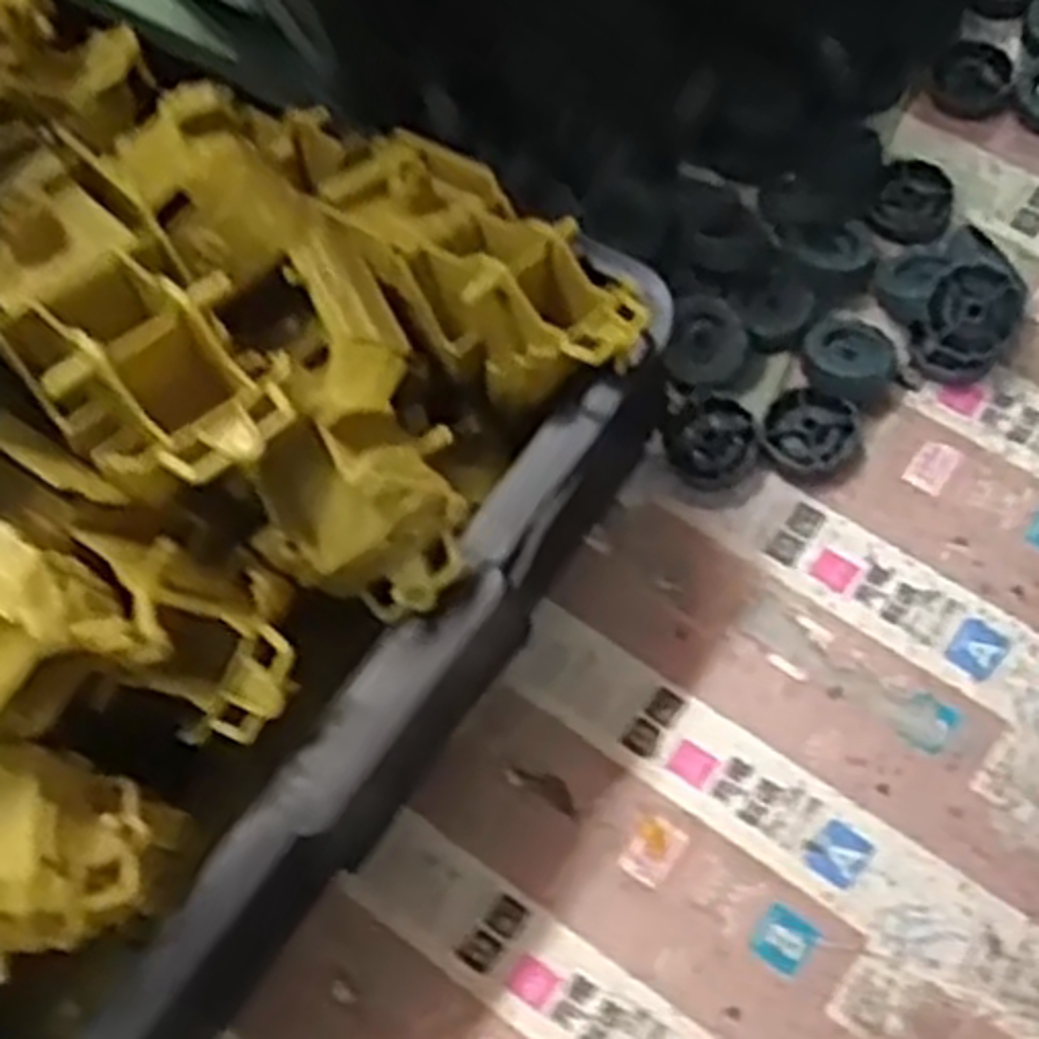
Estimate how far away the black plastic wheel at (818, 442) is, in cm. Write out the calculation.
Endpoints: (760, 436), (863, 436)
True size ≈ 4.2 cm
Size in the image = 863 - 760 = 103 px
Focal length ≈ 1340 px
Distance from the camera = focal length × true size / size in the image = 1340 × 4.2 / 103 = 54.6 cm
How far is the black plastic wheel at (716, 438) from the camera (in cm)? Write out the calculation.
Endpoints: (662, 443), (758, 443)
True size ≈ 4.0 cm
Size in the image = 758 - 662 = 96 px
Distance from the camera = focal length × true size / size in the image = 1340 × 4.0 / 96 = 55.8 cm
